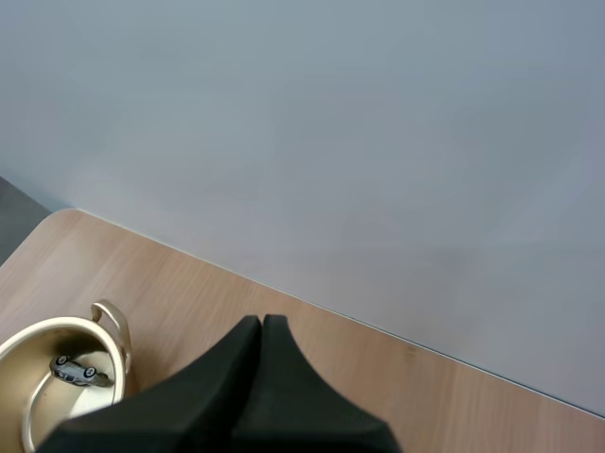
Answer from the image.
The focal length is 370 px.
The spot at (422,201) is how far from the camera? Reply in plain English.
That's 7.2 inches.
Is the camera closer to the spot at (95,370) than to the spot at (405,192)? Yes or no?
No.
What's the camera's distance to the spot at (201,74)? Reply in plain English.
7.0 inches or so.
